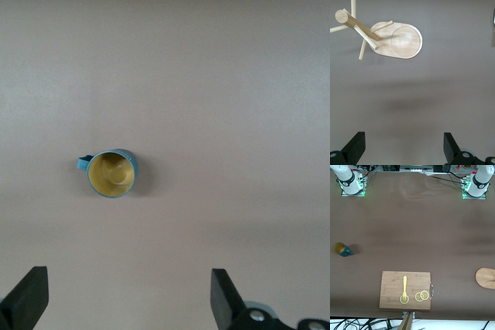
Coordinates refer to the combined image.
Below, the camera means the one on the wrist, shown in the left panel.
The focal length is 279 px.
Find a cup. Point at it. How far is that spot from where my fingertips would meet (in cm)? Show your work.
Where the fingertips would meet: pixel (131, 274), depth ≈ 16.4 cm
Cup: pixel (111, 173), depth ≈ 55.8 cm
Forward = object depth - fingertip depth = 55.8 - 16.4 = 39.4 cm
Right of the fingertips ≈ -6.7 cm
Down from the fingertips ≈ -6.0 cm
Total distance = √(forward² + right² + down²) = √(39.4² + (-6.7)² + (-6.0)²) = 40.4 cm
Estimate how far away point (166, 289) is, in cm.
59.7
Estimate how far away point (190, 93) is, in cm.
53.3
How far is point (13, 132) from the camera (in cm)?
56.2
